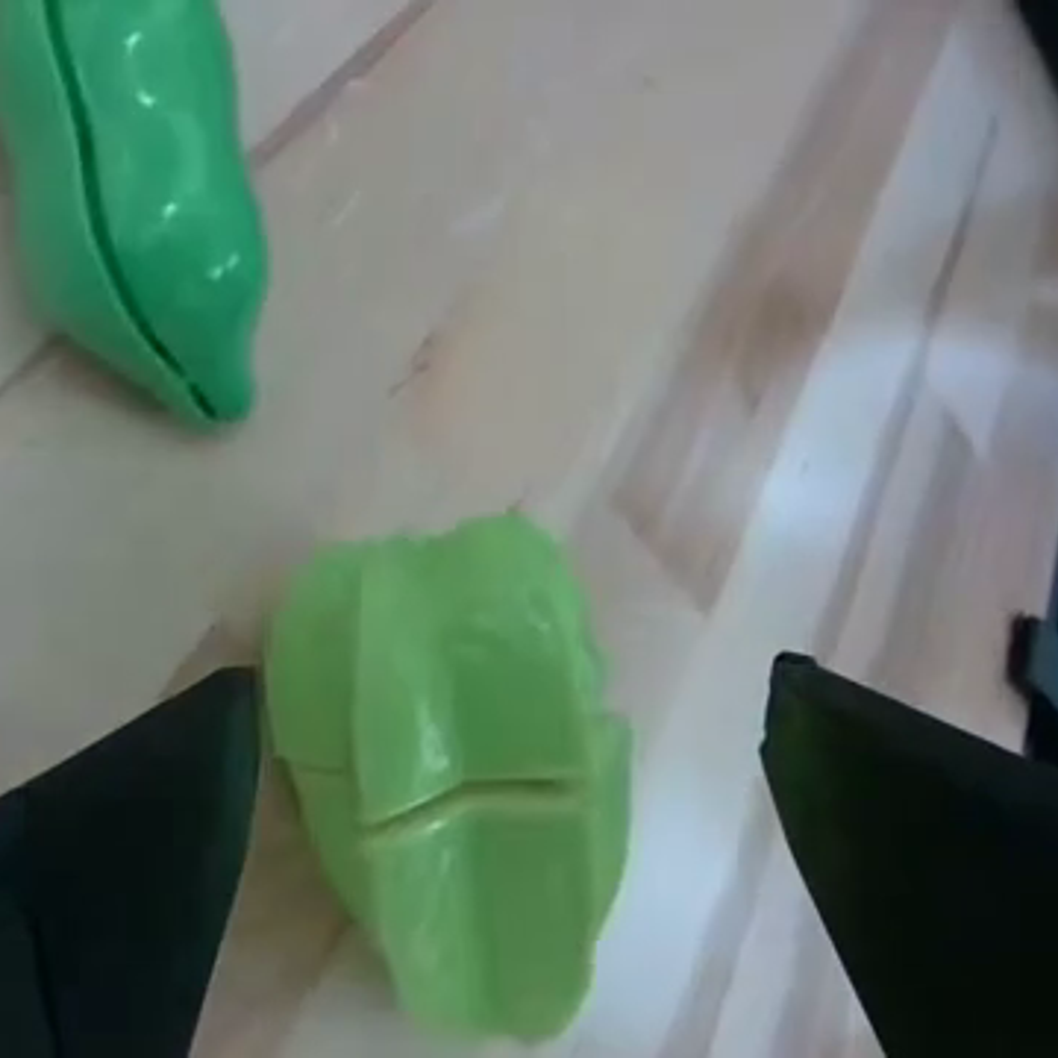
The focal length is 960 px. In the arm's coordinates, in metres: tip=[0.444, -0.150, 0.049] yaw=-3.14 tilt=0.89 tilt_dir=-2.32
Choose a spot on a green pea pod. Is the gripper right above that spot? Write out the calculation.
Green pea pod: pixel (130, 177)
Going straight down, the gripper lands at: (450, 709)
Error right in the picture ≈ -0.041 m
Error up in the picture ≈ 0.063 m
Picture right, in the arm's axes = (cos(yaw), sin(yaw)) = (cos(-3.14), sin(-3.14)) = (-1.000, -0.002)
Picture up, in the arm's axes = (-sin(yaw), cos(yaw)) = (0.002, -1.000)
Move = error right × picture right + error up × picture up = -0.041 × (-1.000, -0.002) + 0.063 × (0.002, -1.000) = (0.041, -0.063) m
Goal = tip + move = (0.444, -0.150) + (0.041, -0.063) = (0.485, -0.213) m
Length of the move = √(0.041² + (-0.063)²) = 0.075 m
Lined up (within 0.02 m)? 0.075 ≥ 0.02, so no
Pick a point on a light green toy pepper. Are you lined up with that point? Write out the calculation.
Light green toy pepper: pixel (451, 783)
Going straight down, the gripper lands at: (450, 709)
Error right in the picture ≈ 0.001 m
Error up in the picture ≈ -0.009 m
Picture right, in the arm's axes = (cos(yaw), sin(yaw)) = (cos(-3.14), sin(-3.14)) = (-1.000, -0.002)
Picture up, in the arm's axes = (-sin(yaw), cos(yaw)) = (0.002, -1.000)
Move = error right × picture right + error up × picture up = 0.001 × (-1.000, -0.002) + (-0.009) × (0.002, -1.000) = (-0.001, 0.009) m
Goal = tip + move = (0.444, -0.150) + (-0.001, 0.009) = (0.443, -0.141) m
Length of the move = √((-0.001)² + 0.009²) = 0.009 m
Lined up (within 0.02 m)? 0.009 < 0.02, so yes
